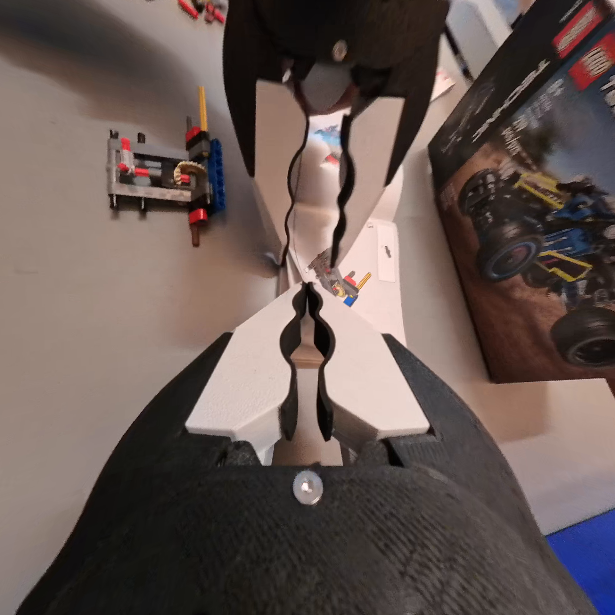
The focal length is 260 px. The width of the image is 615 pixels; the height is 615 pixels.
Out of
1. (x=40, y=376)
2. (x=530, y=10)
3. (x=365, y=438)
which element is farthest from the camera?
(x=530, y=10)

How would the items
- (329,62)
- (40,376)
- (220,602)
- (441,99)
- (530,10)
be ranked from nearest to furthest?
(220,602)
(329,62)
(40,376)
(530,10)
(441,99)

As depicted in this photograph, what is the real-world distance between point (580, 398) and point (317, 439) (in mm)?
253

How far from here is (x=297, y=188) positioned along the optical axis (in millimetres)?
219

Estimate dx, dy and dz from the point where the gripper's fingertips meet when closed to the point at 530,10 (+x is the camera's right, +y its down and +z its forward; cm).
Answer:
(16.1, -20.0, 3.4)

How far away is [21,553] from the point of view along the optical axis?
0.388 ft

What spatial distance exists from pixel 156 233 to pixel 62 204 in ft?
0.193

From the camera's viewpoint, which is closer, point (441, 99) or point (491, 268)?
point (491, 268)

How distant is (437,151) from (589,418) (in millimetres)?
291

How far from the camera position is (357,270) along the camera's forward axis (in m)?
0.213

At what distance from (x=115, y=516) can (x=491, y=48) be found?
2.214 ft

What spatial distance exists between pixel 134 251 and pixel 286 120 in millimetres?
128

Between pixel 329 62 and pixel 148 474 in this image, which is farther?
pixel 329 62

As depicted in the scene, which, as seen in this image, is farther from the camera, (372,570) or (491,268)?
(491,268)

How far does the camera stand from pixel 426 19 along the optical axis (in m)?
0.106

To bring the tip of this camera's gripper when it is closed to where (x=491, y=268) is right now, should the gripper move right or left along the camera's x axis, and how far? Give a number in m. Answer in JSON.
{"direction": "right", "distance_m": 0.150}

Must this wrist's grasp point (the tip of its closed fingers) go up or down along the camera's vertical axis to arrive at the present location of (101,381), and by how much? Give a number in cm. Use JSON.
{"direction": "down", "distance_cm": 5.7}

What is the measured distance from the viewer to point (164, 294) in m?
0.170

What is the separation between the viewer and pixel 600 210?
5.83 inches

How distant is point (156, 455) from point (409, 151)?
337 millimetres

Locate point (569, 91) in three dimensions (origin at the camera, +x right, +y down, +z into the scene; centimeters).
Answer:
(16.3, -13.5, 16.1)

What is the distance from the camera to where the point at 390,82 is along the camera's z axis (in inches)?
4.77

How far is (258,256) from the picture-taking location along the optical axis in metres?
0.197

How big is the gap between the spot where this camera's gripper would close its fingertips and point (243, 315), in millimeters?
56

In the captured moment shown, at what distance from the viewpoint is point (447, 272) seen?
0.242 meters

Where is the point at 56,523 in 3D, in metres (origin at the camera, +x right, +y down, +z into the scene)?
(-0.121, 0.104, 0.124)

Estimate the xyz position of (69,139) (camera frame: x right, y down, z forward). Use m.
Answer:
(-0.170, -0.121, 0.185)
